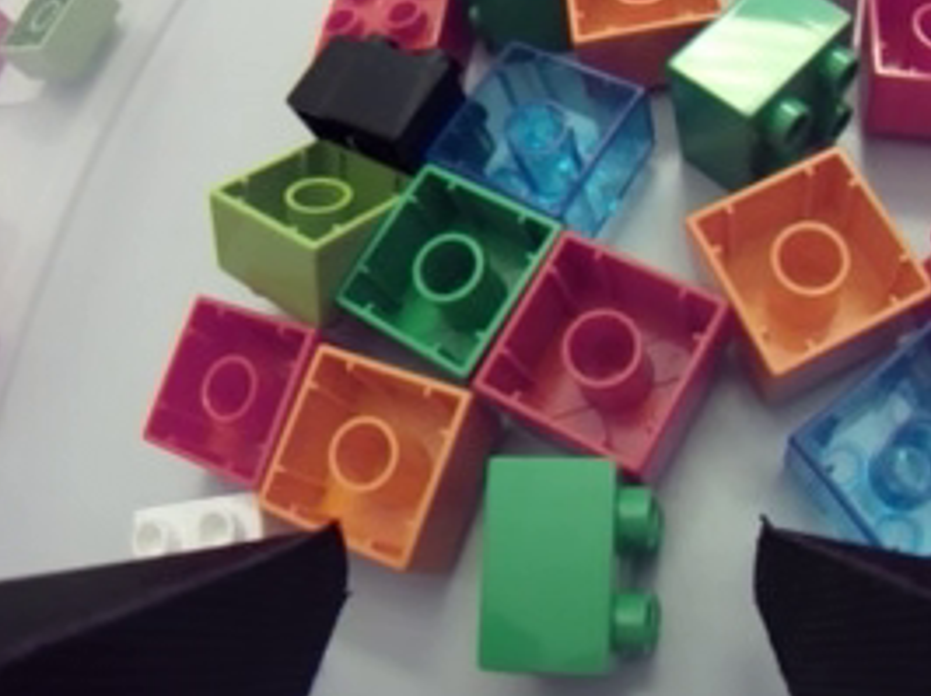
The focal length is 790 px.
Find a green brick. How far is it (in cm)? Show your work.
Pixel: (575, 522)
Opposite edges: (567, 674), (575, 461)
Apparent span = √((575 − 567)² + (674 − 461)²) = 213 px
True span ≈ 3.1 cm
Distance = focal length × true span / apparent span = 790 × 3.1 / 213 = 11.5 cm
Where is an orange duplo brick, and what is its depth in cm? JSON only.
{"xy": [817, 274], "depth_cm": 13.3}
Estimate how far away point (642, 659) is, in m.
0.13
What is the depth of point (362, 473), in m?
0.14
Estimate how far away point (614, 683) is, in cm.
13.0
